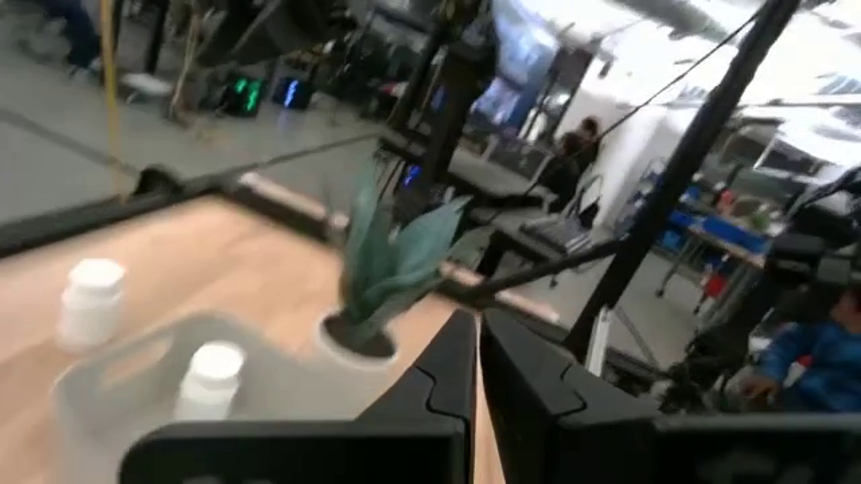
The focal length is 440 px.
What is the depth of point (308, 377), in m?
0.358
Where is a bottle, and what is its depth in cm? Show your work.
Location: (210, 382)
Edge pixels: (185, 376), (237, 388)
Size in the image = √((237 - 185)² + (388 - 376)²) = 53 px
Actual size ≈ 3.8 cm
Distance from the camera = focal length · actual size / size in the image = 440 · 3.8 / 53 = 31.5 cm
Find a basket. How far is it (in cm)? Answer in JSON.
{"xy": [117, 389], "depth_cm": 30.8}
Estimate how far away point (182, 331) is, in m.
0.348
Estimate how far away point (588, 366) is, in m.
0.734
